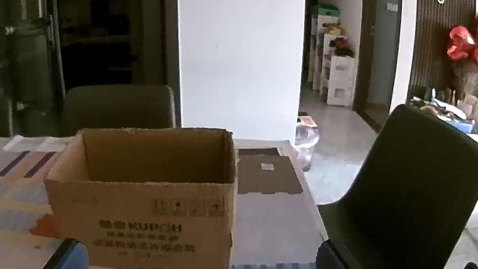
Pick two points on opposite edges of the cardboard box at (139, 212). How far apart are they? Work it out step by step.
Physical size: about 20.3 cm
Opposite edges: (139, 268), (141, 129)
Apparent size = sqrt((141 - 139)^2 + (268 - 129)^2) = 139 px
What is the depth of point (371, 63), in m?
3.15
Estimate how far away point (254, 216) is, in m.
0.52
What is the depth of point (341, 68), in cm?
331.5
